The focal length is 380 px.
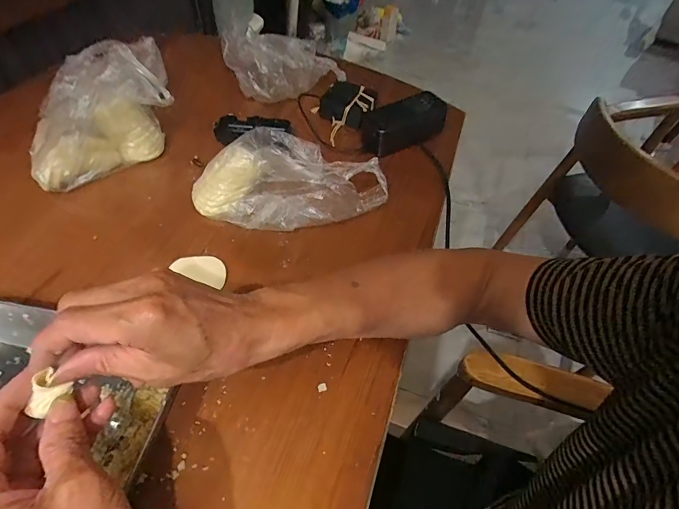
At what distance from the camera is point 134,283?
9.75 inches

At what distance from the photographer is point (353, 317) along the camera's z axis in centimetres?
32.5

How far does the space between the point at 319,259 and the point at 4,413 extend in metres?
0.30

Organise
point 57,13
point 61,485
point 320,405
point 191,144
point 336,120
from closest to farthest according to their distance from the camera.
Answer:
point 61,485, point 320,405, point 191,144, point 336,120, point 57,13

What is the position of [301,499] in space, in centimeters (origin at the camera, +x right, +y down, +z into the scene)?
(-3.0, 19.3, 30.3)

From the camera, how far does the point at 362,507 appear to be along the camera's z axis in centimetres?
30.3

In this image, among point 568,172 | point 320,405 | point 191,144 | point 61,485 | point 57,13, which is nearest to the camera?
point 61,485

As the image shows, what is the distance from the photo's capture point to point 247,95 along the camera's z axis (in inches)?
25.69

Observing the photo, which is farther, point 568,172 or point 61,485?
point 568,172

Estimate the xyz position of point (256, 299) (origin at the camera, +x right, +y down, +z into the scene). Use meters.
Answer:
(-0.064, 0.035, 0.299)

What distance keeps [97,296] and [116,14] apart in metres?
0.97

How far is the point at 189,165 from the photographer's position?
554 mm

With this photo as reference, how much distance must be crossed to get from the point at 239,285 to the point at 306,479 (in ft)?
0.67

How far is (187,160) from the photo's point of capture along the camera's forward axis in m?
0.56

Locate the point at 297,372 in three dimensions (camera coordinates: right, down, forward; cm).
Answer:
(-4.0, 11.3, 36.5)

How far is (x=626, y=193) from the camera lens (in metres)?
1.13

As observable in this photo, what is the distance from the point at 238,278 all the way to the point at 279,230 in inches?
3.07

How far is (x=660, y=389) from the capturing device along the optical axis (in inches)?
9.93

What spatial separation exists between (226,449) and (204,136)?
43.7 cm

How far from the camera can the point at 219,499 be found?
0.977 ft

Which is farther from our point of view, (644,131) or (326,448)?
(644,131)

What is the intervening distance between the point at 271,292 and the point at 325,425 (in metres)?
0.13

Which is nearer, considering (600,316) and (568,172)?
(600,316)
